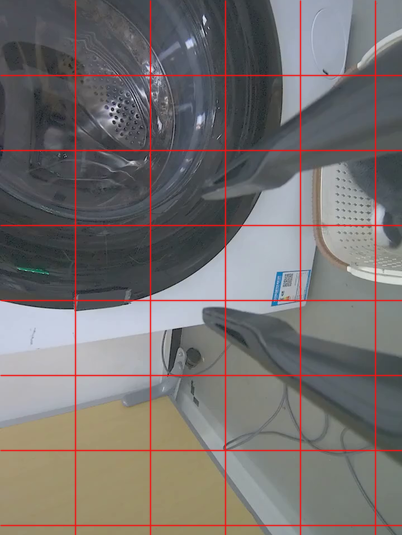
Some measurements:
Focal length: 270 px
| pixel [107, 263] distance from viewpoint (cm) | 31.0 |
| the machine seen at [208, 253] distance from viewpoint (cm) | 37.5 |
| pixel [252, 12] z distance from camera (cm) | 31.6 |
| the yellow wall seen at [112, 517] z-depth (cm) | 62.8 |
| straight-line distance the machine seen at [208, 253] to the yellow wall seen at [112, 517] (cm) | 67.2 |
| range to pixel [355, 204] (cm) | 46.1 |
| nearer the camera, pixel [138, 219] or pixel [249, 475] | pixel [138, 219] |
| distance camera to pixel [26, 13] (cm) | 24.8 |
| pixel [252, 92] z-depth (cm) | 35.2 |
